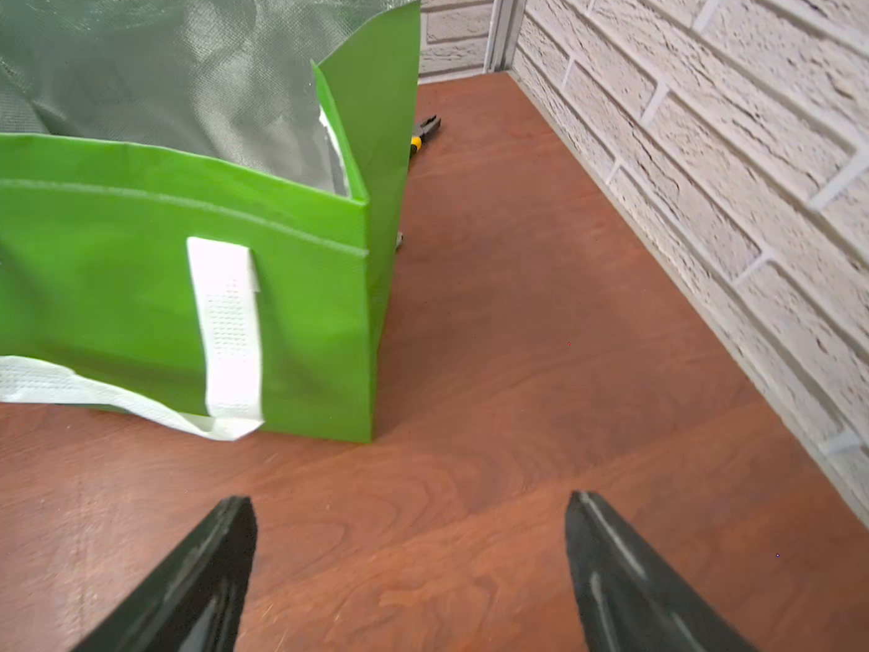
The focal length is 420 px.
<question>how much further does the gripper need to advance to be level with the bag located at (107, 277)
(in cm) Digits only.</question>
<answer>12.4</answer>
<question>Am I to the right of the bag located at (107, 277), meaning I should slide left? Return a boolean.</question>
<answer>true</answer>
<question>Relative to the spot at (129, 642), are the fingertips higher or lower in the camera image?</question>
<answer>higher</answer>
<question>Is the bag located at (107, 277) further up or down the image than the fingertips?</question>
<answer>up</answer>
